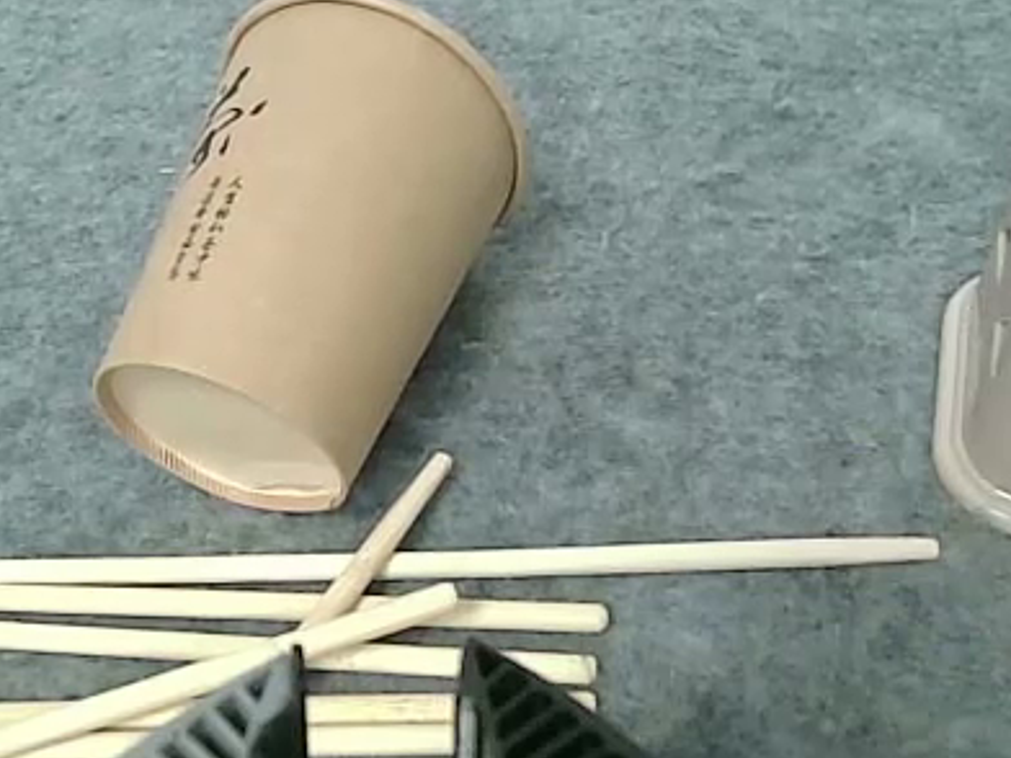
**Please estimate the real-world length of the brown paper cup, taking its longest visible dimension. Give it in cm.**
10.0

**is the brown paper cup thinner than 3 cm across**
no

